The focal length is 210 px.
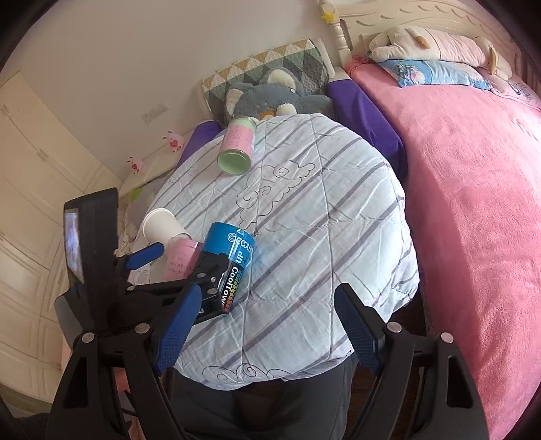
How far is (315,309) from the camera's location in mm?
221

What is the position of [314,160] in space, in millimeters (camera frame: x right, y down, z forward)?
(83, -126, 342)

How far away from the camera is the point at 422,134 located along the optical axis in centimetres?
44.7

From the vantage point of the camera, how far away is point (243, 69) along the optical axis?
863 millimetres

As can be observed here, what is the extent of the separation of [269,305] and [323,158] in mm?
252

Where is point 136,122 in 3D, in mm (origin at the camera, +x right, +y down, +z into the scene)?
(-1054, -893, 1272)

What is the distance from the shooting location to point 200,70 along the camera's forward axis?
0.970 m

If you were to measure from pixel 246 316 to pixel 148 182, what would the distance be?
1.433 meters

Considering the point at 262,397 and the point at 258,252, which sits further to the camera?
the point at 262,397

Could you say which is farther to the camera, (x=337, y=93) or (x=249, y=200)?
(x=337, y=93)

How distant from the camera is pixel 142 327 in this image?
0.235ft

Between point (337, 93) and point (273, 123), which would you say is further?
point (337, 93)

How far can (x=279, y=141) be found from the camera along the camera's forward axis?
41.1 cm

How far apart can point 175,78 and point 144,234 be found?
126.6 cm

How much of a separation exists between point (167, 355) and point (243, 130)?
0.418 metres

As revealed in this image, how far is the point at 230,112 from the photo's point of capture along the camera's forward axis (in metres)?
0.934

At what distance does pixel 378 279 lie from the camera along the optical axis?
0.215m

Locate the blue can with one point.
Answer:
(233, 259)
